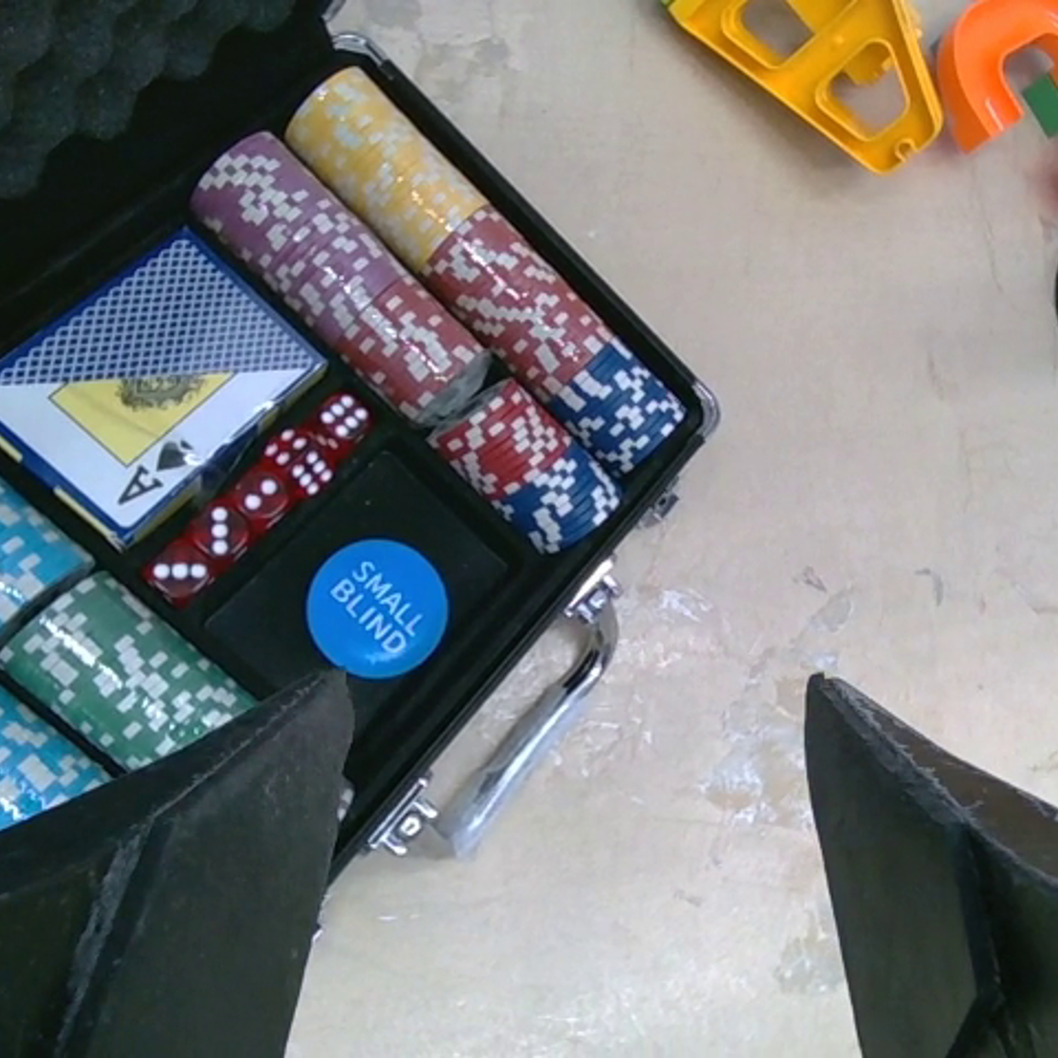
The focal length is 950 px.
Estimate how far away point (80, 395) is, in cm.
29.4
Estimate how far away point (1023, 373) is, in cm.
51.0
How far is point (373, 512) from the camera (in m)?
0.350
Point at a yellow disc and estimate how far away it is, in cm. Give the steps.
Location: (355, 142)
Opposite edges: (311, 94), (448, 234)
Size in pixels = sqrt((448 - 311)^2 + (234 - 94)^2) = 196 px
True size ≈ 6.6 cm
Depth = focal length * true size / size in pixels = 950 * 6.6 / 196 = 32.0 cm
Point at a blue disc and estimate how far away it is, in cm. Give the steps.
Location: (375, 594)
Opposite edges: (307, 609), (446, 609)
Size in pixels = 446 - 307 = 139 px
True size ≈ 4.9 cm
Depth = focal length * true size / size in pixels = 950 * 4.9 / 139 = 33.5 cm
